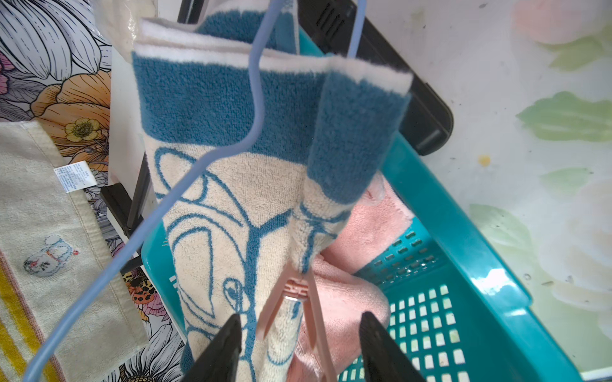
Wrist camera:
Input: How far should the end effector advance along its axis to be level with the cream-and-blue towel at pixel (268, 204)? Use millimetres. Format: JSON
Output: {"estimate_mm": 68}
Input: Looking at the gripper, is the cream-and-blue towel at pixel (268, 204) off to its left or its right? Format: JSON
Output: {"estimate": "left"}
